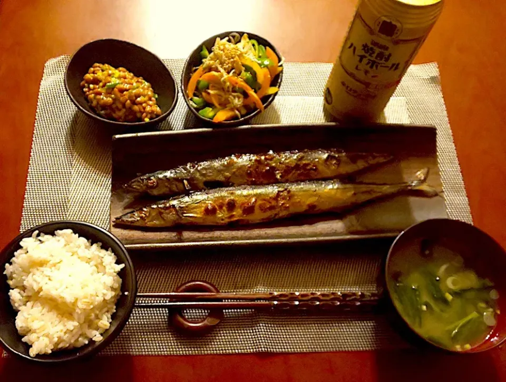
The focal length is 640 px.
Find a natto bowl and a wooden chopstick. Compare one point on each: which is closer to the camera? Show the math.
Natto bowl: pixel (129, 62), depth ≈ 69.2 cm
Wooden chopstick: pixel (258, 300), depth ≈ 59.0 cm
Depths: 59.0 < 69.2
Answer: wooden chopstick
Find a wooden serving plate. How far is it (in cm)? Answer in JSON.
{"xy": [282, 139], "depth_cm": 66.3}
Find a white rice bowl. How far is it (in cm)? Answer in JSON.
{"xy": [62, 290], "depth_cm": 51.9}
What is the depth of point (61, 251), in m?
0.54
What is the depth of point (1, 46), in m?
0.73
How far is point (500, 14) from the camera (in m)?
0.81
